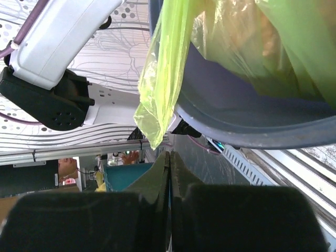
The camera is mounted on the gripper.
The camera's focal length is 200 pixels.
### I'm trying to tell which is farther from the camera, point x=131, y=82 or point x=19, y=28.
point x=131, y=82

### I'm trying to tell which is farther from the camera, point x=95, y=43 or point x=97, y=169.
point x=97, y=169

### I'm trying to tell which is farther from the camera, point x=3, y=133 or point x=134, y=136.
point x=134, y=136

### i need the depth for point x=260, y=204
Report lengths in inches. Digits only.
1.3

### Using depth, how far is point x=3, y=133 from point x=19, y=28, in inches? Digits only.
13.3

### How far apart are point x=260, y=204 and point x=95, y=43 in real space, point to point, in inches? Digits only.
28.5

